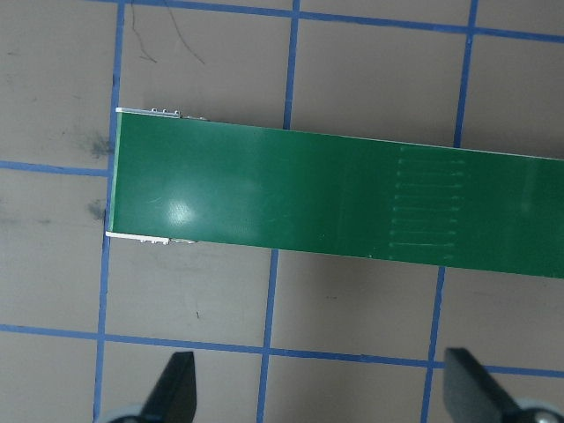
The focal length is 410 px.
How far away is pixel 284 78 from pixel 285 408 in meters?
0.475

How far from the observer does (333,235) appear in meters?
0.507

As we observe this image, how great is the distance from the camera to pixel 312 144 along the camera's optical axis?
1.644ft

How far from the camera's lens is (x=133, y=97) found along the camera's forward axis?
22.43 inches

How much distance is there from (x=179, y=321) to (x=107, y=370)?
0.129m

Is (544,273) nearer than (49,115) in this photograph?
Yes

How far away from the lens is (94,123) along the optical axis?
0.572 metres

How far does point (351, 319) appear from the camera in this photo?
0.589 meters

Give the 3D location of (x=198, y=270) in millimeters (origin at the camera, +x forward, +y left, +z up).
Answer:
(585, 127, -89)

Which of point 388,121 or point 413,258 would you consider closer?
point 413,258

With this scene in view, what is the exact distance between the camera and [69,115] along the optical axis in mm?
571

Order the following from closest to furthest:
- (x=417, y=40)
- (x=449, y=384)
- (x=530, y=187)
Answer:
1. (x=449, y=384)
2. (x=530, y=187)
3. (x=417, y=40)

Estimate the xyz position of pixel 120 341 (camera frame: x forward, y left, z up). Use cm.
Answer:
(59.1, 24.2, -19.3)

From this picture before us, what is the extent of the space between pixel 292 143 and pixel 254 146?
4.7 centimetres

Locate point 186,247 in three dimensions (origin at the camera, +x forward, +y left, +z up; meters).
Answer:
(0.583, 0.144, -0.055)

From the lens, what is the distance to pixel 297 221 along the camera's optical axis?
0.506m

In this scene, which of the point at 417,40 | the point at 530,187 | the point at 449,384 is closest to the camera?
the point at 449,384

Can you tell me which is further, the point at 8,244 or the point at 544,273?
the point at 8,244

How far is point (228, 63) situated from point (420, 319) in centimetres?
45.5

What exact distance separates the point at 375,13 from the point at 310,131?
0.608 feet

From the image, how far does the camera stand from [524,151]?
574mm

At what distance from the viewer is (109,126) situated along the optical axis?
57.2cm

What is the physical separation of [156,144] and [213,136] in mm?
71
